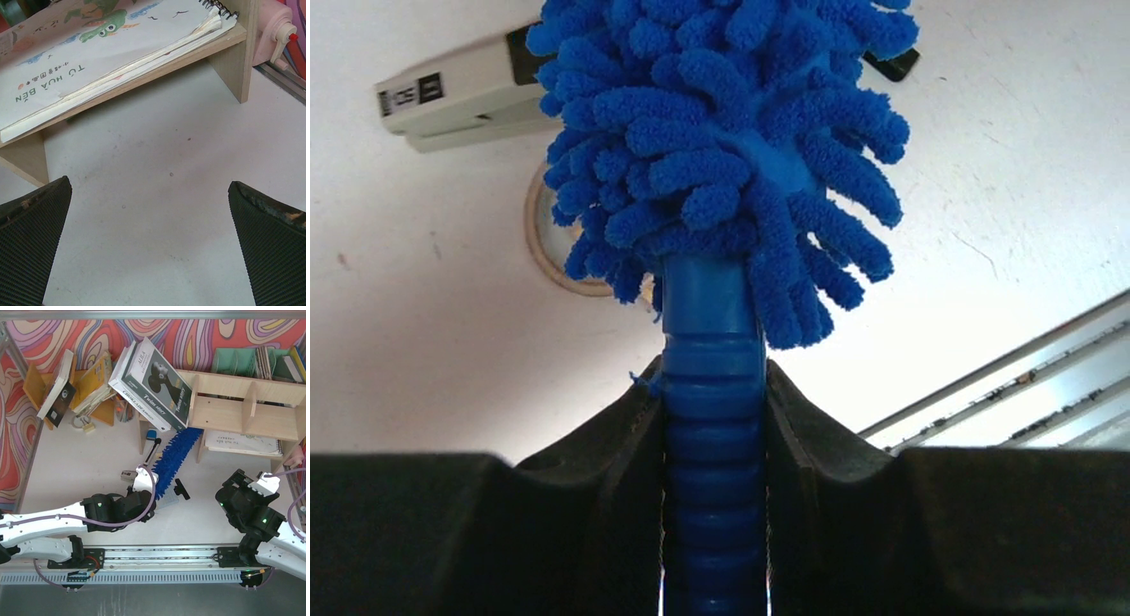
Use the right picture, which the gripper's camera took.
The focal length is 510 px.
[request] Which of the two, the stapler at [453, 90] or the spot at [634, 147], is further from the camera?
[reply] the stapler at [453, 90]
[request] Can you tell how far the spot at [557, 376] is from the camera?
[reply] about 0.300 m
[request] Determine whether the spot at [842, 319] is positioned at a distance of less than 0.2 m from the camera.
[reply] no
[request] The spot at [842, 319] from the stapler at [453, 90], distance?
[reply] about 0.243 m
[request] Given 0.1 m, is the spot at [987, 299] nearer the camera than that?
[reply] no
